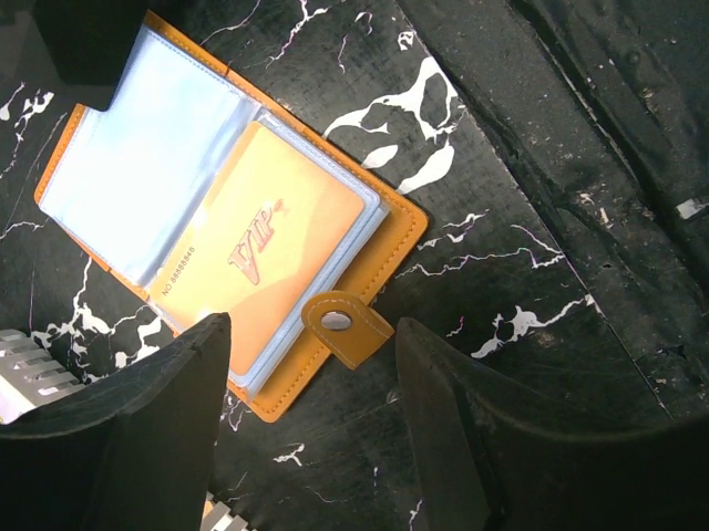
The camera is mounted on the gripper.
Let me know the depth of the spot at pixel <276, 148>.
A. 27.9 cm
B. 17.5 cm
B. 17.5 cm
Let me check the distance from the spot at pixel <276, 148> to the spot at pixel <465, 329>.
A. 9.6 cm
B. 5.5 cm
A. 9.6 cm
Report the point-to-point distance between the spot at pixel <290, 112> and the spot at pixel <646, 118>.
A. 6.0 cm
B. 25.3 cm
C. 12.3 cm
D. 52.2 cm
C. 12.3 cm
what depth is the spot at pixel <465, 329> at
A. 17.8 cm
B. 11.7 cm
A. 17.8 cm
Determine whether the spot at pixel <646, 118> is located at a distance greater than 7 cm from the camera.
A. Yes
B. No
A. Yes
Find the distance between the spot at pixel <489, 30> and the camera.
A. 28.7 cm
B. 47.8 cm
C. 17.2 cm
C. 17.2 cm
